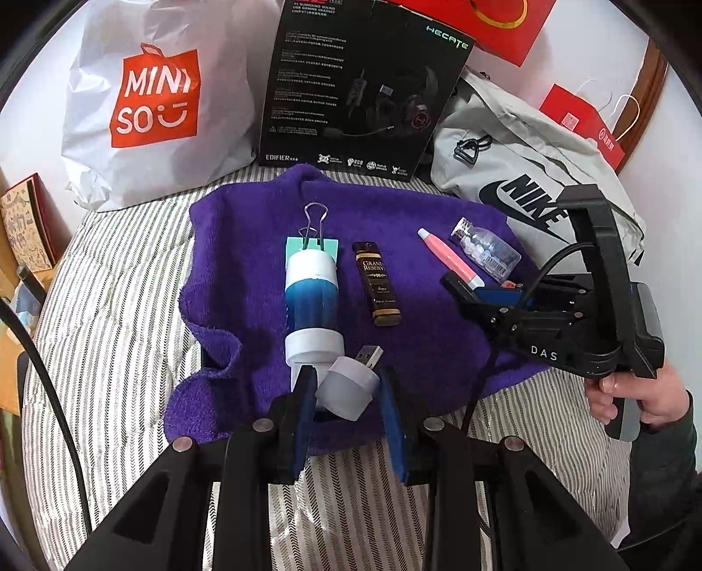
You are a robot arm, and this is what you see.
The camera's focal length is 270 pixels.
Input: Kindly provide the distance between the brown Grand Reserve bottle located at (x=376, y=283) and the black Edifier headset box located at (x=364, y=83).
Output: 217 millimeters
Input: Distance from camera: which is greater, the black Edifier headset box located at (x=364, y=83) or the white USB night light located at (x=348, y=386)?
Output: The black Edifier headset box
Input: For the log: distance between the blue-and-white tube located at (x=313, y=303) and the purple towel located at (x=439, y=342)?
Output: 108 millimeters
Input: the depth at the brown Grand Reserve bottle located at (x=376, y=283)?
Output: 207 millimeters
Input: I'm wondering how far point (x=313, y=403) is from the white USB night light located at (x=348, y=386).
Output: 16 millimeters
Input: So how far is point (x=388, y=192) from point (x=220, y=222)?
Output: 161 millimeters
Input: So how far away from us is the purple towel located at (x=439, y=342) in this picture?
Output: 203 millimeters
